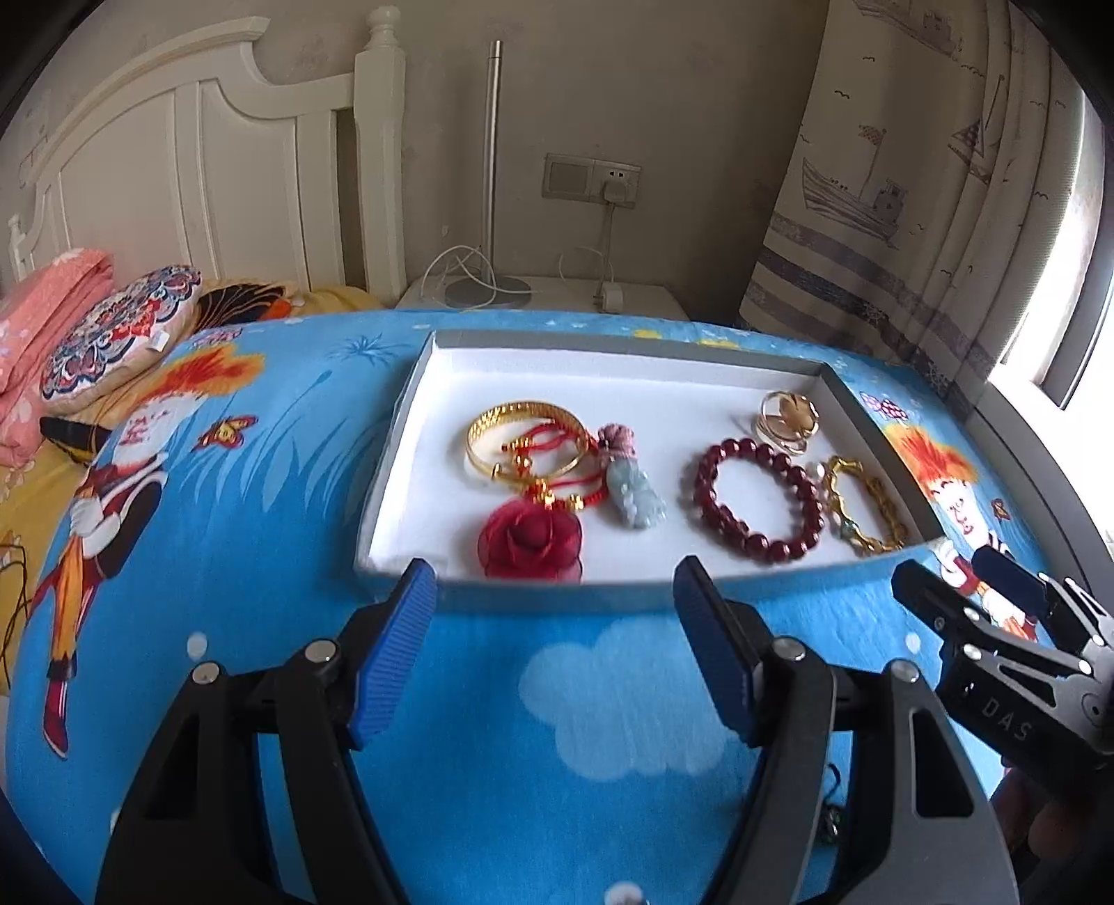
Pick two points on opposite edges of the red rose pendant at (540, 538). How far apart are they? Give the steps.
Physical size ≈ 4.0 cm
Endpoints: (478, 537), (582, 540)
Size in the image = √((582 - 478)² + (540 - 537)²) = 104 px
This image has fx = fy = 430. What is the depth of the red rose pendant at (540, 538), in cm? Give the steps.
Distance = focal length · physical size / size in the image = 430 · 4.0 / 104 = 16.5 cm
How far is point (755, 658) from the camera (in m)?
0.070
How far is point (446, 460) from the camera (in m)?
0.215
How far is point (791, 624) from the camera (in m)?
0.163
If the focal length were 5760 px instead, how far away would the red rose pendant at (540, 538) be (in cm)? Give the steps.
Distance = focal length · physical size / size in the image = 5760 · 4.0 / 104 = 221.5 cm
